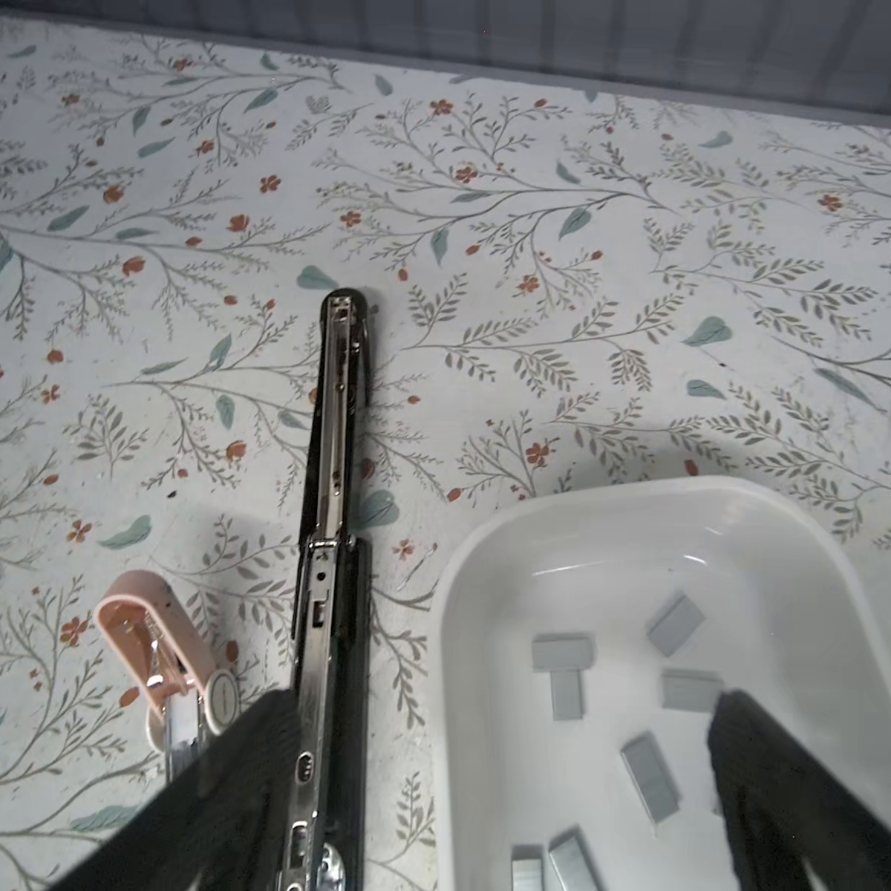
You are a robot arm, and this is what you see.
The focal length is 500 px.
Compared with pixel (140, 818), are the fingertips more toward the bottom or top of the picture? Top.
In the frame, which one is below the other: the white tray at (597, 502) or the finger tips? The finger tips.
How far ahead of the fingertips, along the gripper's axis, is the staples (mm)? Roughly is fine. 68 mm.
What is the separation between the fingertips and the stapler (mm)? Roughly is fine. 178 mm.
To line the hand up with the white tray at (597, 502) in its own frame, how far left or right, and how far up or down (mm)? Right 40 mm, down 29 mm.
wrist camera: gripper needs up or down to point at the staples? Down.
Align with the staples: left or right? Right.
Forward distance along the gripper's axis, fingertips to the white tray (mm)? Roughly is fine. 110 mm.
